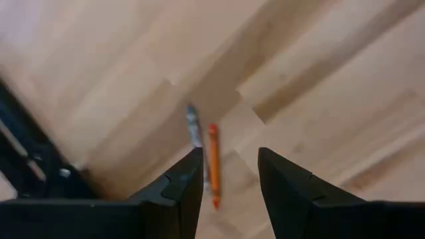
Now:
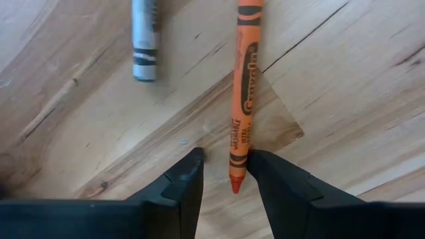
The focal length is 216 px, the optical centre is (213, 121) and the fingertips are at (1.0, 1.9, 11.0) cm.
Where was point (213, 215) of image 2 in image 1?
[220, 224]
